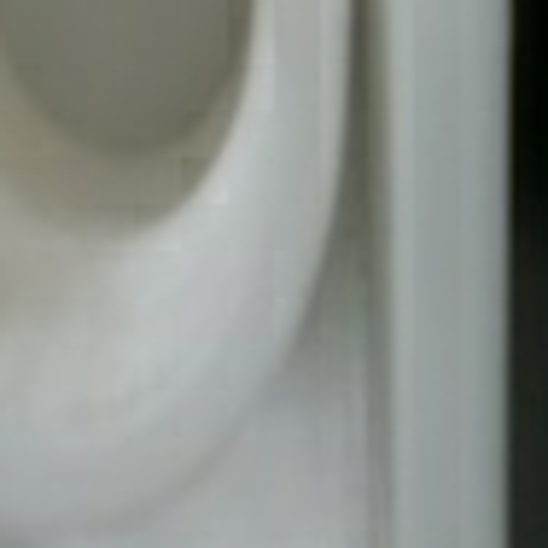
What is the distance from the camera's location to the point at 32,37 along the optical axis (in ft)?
0.256

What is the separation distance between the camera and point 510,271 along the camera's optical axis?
0.083 m

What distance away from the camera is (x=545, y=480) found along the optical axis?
8.7 centimetres

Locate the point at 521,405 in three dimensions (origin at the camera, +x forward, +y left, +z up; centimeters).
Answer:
(8.6, -2.4, -0.7)

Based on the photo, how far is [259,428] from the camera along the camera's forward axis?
8.5 cm

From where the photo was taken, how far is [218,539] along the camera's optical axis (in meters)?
0.088

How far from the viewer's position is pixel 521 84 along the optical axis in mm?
79

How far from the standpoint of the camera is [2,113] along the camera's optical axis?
0.078m

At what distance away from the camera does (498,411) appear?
0.282 ft

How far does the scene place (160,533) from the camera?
0.088m
